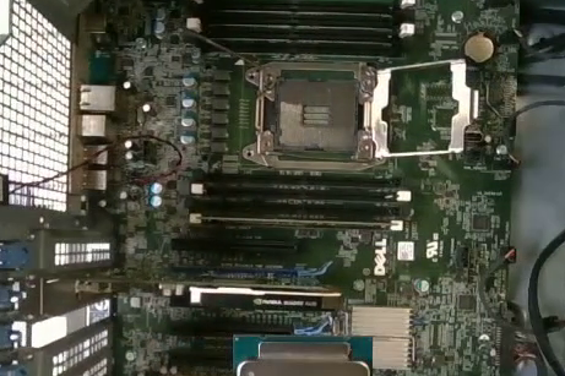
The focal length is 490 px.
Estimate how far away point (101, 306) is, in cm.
33.4
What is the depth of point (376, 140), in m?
0.339
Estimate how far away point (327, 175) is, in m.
0.350
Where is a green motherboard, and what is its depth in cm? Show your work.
Position in the image: (329, 199)
Edges: (109, 207), (509, 210)
Size in pixels = √((509 - 109)² + (210 - 207)²) = 400 px
Real size ≈ 29.1 cm
Distance from the camera = focal length × real size / size in pixels = 490 × 29.1 / 400 = 35.6 cm
